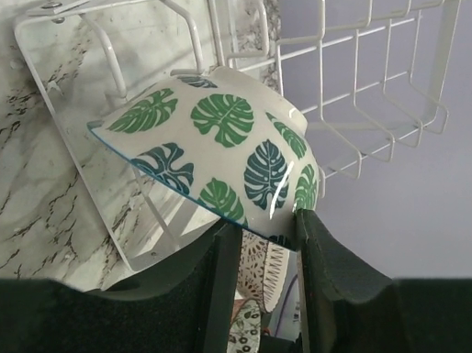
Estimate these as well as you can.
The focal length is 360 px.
What is the lateral distance, with direction, from the gripper tips to the tilted green-leaf bowl at x=218, y=145? Answer: 1.7 cm left.
What is the lateral distance, with direction, from the gripper tips to the lattice-patterned bowl at x=262, y=267? Answer: 1.5 cm left.
What is the remaining forward travel for the fingers to reach the tilted green-leaf bowl at x=218, y=145? Answer: 1.1 cm.
How far to go forward till I'm level with the lattice-patterned bowl at x=262, y=267? Answer: 7.2 cm.
